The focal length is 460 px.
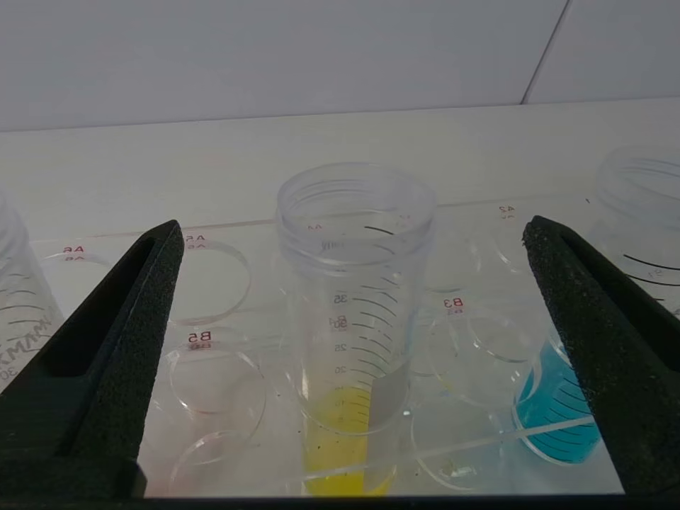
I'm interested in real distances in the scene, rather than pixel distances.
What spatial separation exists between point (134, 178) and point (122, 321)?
0.974 ft

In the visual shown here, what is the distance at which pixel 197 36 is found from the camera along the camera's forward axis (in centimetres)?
36.7

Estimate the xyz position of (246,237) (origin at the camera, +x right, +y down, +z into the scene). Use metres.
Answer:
(-0.065, -0.012, 0.313)

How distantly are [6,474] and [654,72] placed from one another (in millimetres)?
582

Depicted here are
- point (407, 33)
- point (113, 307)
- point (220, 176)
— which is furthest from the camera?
point (407, 33)

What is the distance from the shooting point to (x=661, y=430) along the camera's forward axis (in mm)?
75

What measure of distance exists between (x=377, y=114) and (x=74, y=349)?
1.297ft

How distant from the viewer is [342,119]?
0.426 m

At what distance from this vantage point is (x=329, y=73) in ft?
1.338

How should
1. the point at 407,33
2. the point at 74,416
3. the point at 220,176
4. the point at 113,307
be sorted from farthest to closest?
the point at 407,33 → the point at 220,176 → the point at 113,307 → the point at 74,416

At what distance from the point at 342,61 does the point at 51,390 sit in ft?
1.271

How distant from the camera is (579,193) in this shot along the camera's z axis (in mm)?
375

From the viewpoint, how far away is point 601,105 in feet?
1.549

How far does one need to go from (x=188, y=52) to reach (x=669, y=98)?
0.486 meters

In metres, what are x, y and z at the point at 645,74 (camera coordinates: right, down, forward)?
(0.305, -0.180, 0.465)

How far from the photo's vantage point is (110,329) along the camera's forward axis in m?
0.085

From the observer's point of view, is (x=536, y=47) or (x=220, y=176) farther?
(x=536, y=47)

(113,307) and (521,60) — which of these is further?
(521,60)

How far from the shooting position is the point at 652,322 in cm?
8.9

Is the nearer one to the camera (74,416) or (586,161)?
(74,416)

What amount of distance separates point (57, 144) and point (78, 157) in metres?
0.029

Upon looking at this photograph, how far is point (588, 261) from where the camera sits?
10.6 cm

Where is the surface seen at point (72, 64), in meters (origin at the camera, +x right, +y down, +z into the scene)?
(-0.221, -0.158, 0.364)
